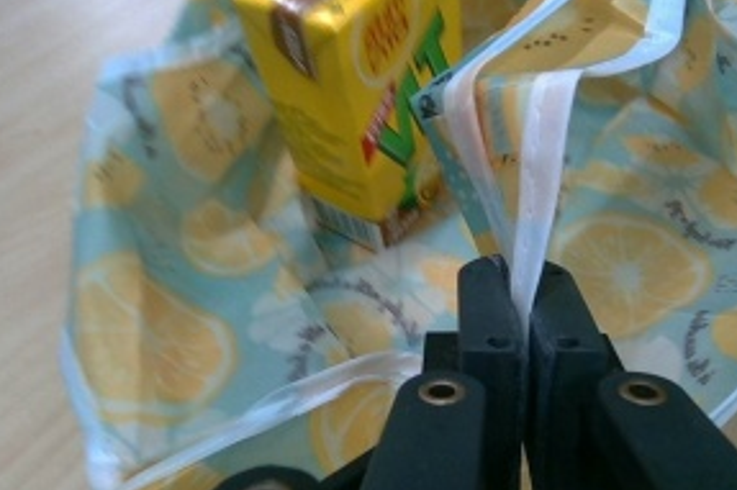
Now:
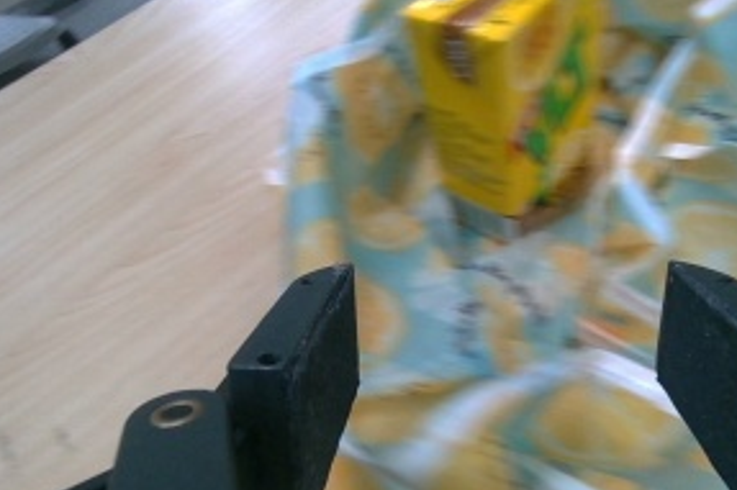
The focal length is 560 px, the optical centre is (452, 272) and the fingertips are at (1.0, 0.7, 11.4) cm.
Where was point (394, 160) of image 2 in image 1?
[248, 170]
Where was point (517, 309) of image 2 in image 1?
[389, 328]
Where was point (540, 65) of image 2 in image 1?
[389, 57]
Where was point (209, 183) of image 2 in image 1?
[41, 187]
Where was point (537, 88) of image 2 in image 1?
[388, 82]
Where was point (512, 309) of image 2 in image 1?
[384, 329]
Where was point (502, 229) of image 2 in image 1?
[371, 237]
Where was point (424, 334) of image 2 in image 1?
[258, 369]
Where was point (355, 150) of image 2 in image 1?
[183, 167]
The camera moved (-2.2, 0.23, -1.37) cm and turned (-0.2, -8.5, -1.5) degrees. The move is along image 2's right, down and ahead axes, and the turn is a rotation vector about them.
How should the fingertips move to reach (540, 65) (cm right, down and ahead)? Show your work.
In image 1: (389, 57)
Lens distortion: small
Without the rotation = (389, 57) rotated by (0.2, 8.5, 1.5) degrees = (478, 55)
Disparity in x = 478 - 540 = -62 px
Pixels from centre = 478 - 452 = 26 px
Depth = (focal length * move right - pixels from centre * move ahead) / disparity = (560 * (-2.2) - 26 * (-1.37)) / (-62) = (-1232 - (-35.62)) / (-62) = -1196.38 / (-62) = 19.3 cm
Right of the camera = (x - centre x) * depth / focal length = (540 - 452) * 19.3 / 560 = 3.0 cm
Down from the camera = (y - centre y) * depth / focal length = (65 - 272) * 19.3 / 560 = -7.1 cm
Offset = (right, down, depth) - fingertips = (3.0, -7.1, 19.3) - (1.0, 0.7, 11.4) = (2.0, -7.8, 7.9) cm
Between the fingers? no
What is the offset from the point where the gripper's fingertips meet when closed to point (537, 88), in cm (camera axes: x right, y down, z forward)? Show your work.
In image 1: (388, 82)
Lens distortion: small
Without the rotation = (388, 82) rotated by (0.2, 8.5, 1.5) degrees = (476, 80)
Disparity in x = 476 - 537 = -61 px
Pixels from centre = 476 - 452 = 24 px
Depth = (focal length * move right - pixels from centre * move ahead) / disparity = (560 * (-2.2) - 24 * (-1.37)) / (-61) = (-1232 - (-32.88)) / (-61) = -1199.12 / (-61) = 19.7 cm
Right of the camera = (x - centre x) * depth / focal length = (537 - 452) * 19.7 / 560 = 3.0 cm
Down from the camera = (y - centre y) * depth / focal length = (88 - 272) * 19.7 / 560 = -6.5 cm
Offset = (right, down, depth) - fingertips = (3.0, -6.5, 19.7) - (1.0, 0.7, 11.4) = (2.0, -7.2, 8.3) cm
Between the fingers? no
